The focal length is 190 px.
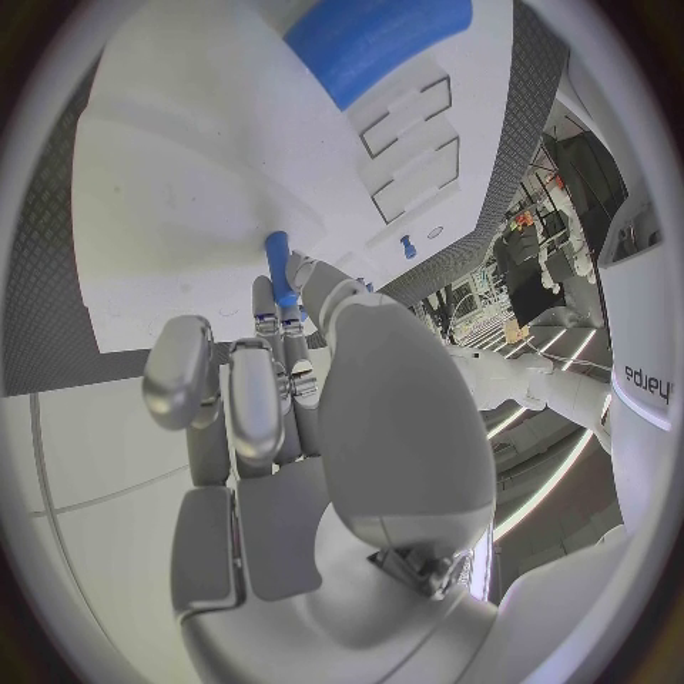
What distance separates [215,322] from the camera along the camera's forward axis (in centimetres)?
20.7

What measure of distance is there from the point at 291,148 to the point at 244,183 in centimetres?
3.0

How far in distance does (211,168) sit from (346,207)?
100 millimetres

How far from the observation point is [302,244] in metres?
0.148

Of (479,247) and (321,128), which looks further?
(479,247)

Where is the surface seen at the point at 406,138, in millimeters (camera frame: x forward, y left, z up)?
(82, -42, 94)

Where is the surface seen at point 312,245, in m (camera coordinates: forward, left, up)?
(0.158, 0.019, 0.067)

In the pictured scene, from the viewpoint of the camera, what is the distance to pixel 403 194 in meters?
0.120

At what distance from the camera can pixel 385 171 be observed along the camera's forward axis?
0.328 feet

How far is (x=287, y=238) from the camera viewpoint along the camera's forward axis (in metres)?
0.124

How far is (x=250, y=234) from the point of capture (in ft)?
0.380

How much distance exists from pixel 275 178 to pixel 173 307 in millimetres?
135

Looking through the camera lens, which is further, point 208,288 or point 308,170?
point 208,288

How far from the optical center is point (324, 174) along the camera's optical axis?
104 millimetres

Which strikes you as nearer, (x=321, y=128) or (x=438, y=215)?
(x=321, y=128)

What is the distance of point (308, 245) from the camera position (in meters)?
0.153

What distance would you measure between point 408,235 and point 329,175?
12.7 centimetres
